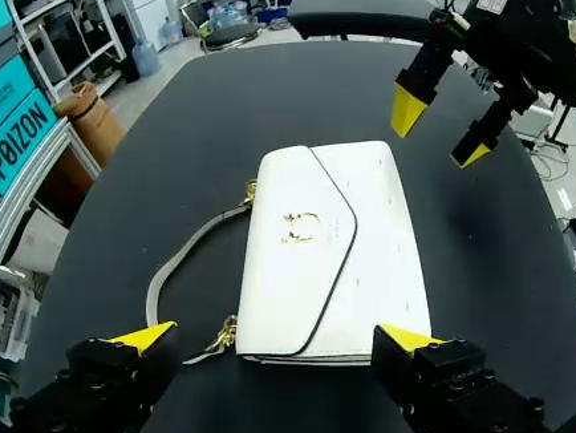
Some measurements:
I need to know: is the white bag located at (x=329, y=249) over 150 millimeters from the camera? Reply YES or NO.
YES.

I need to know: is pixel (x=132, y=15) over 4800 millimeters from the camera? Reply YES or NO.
NO.

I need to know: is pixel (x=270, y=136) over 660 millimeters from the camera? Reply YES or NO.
NO.

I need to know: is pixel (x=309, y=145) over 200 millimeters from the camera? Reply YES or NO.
YES.

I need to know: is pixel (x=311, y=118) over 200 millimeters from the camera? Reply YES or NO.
YES.

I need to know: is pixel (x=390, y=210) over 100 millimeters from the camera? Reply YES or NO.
YES.

